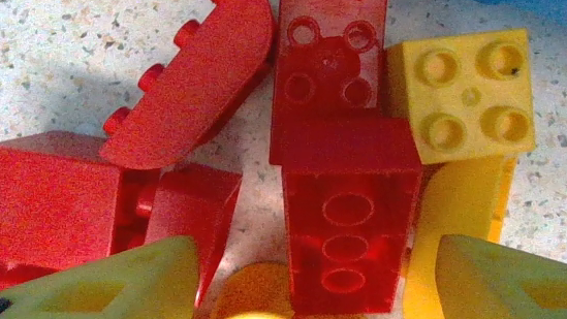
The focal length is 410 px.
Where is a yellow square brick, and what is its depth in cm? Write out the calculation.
Position in the image: (462, 91)
Edge pixels: (453, 36), (467, 158)
Size in the image = sqrt((467 - 453)**2 + (158 - 36)**2) = 123 px
Actual size ~ 3.1 cm
Depth = focal length * actual size / size in the image = 410 * 3.1 / 123 = 10.3 cm
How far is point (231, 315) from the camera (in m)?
0.114
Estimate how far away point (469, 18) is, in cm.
13.7
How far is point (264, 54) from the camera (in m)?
0.107
